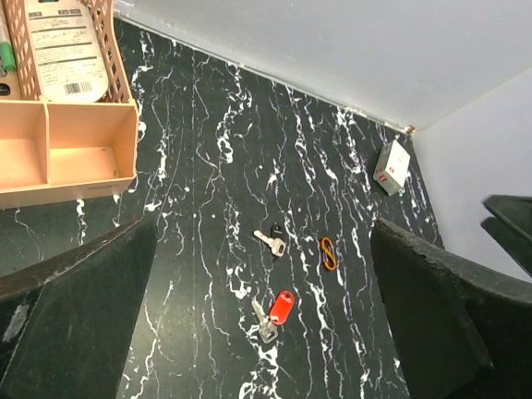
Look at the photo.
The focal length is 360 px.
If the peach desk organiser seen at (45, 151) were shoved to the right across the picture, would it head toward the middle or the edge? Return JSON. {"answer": "the middle"}
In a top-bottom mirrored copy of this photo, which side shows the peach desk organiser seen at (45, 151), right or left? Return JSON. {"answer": "left"}
